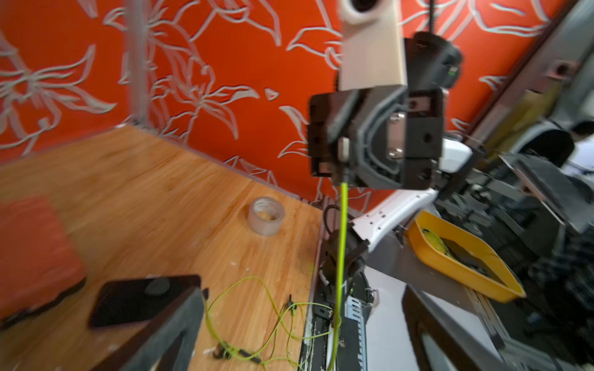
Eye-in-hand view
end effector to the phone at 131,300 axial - 15.8 cm.
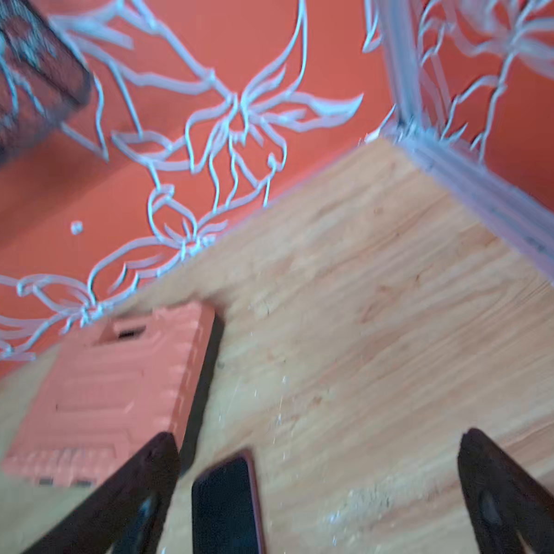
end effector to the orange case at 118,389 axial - 20.9 cm.
